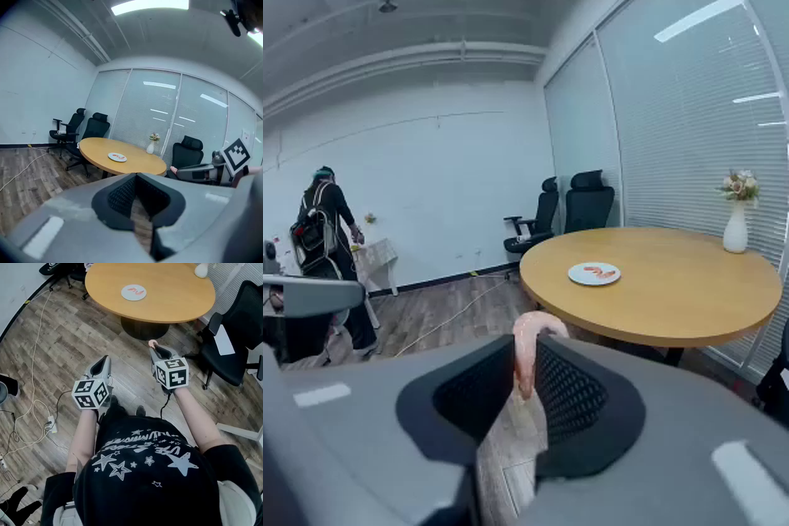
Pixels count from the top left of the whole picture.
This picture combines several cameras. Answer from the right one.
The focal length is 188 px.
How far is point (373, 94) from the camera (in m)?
1.600
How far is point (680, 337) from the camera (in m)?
0.247
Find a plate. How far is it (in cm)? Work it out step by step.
Position in the image: (594, 274)
Edge pixels: (567, 274), (620, 274)
Span in pixels = 620 - 567 = 53 px
Actual span ~ 15.2 cm
Distance = focal length * actual span / span in pixels = 188 * 15.2 / 53 = 53.9 cm
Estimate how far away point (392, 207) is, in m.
1.948
